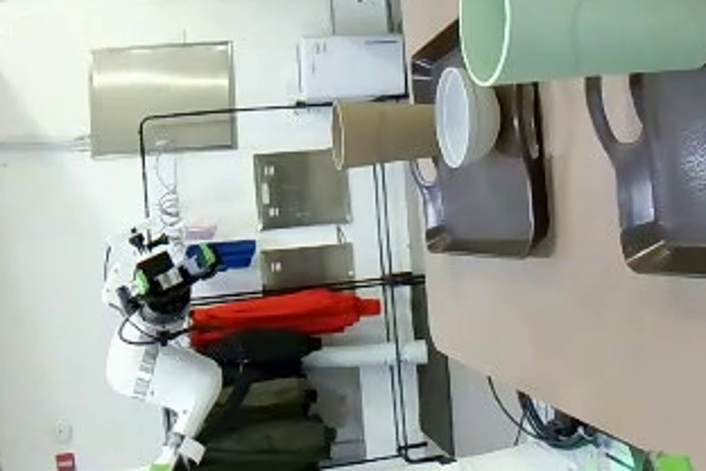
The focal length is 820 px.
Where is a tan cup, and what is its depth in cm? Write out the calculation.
Location: (369, 132)
Edges: (385, 103), (385, 161)
Size in the image = 161 − 103 = 58 px
True size ≈ 7.3 cm
Depth = focal length × true size / size in the image = 820 × 7.3 / 58 = 103.2 cm
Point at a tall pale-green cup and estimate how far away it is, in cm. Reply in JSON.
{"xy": [544, 19], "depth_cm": 46.3}
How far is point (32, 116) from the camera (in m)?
4.744
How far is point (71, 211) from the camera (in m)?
4.794
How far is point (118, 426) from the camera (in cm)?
485.5
